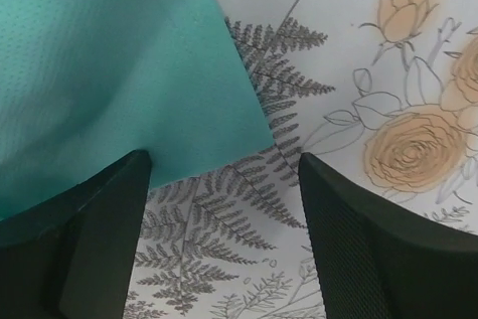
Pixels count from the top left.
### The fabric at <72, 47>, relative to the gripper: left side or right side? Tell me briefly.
To bring the tool in line with the fabric at <72, 47>, nudge it left.

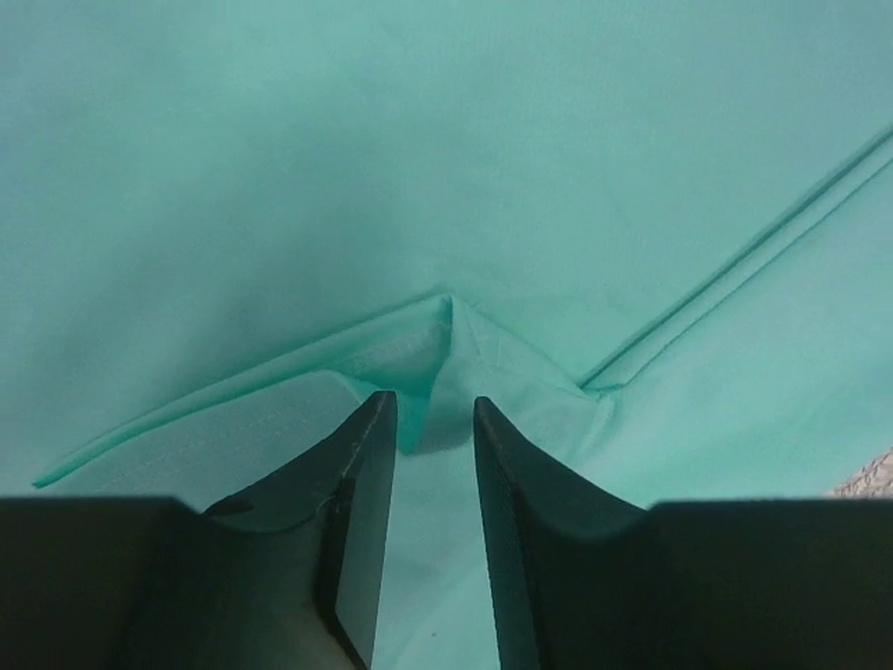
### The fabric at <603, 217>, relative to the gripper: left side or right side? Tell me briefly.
To bring the tool in line with the fabric at <603, 217>, nudge it right.

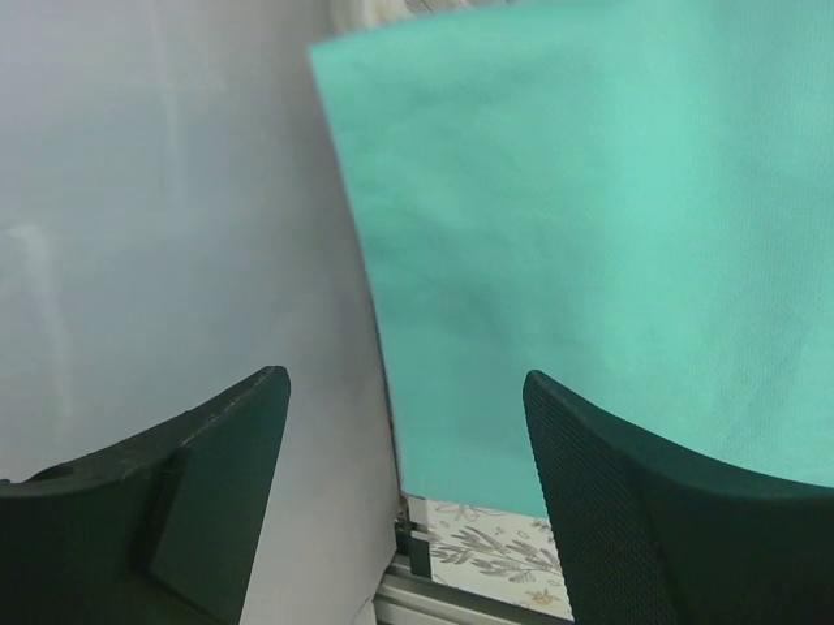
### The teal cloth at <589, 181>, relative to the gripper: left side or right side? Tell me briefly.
To bring the tool in line with the teal cloth at <589, 181>, nudge it right.

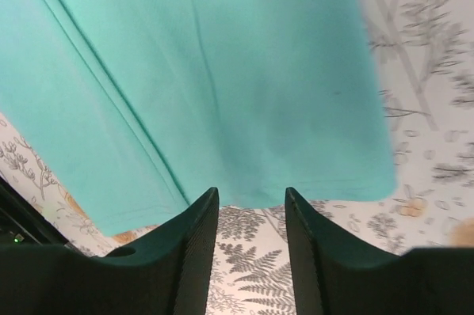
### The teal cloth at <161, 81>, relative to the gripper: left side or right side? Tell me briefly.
To bring the tool in line with the teal cloth at <161, 81>, nudge it left.

